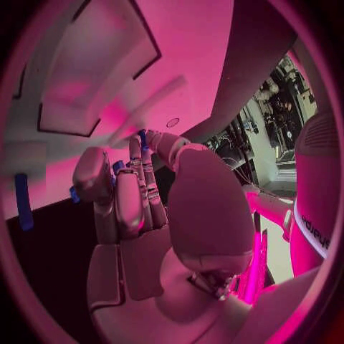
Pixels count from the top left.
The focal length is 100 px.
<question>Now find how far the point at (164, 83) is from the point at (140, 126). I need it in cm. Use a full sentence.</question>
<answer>The point at (140, 126) and the point at (164, 83) sit about 5.2 centimetres from each other.</answer>
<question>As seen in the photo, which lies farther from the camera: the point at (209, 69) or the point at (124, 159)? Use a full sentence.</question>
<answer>Of the point at (209, 69) and the point at (124, 159), the one with the larger depth is the point at (124, 159).</answer>
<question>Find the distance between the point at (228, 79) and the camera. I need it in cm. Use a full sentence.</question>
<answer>In this image, the depth of the point at (228, 79) is roughly 10.4 centimetres.</answer>
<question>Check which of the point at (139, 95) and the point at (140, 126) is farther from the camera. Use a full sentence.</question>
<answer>Of the point at (139, 95) and the point at (140, 126), the one farther from the camera is the point at (140, 126).</answer>
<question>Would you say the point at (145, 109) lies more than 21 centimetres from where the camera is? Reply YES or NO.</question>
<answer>NO</answer>
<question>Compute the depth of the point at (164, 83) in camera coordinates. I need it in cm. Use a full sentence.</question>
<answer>The distance from the camera to the point at (164, 83) is 7.6 centimetres.</answer>
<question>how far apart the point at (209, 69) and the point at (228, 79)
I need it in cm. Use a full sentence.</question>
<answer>The distance from the point at (209, 69) to the point at (228, 79) is 5.7 centimetres.</answer>
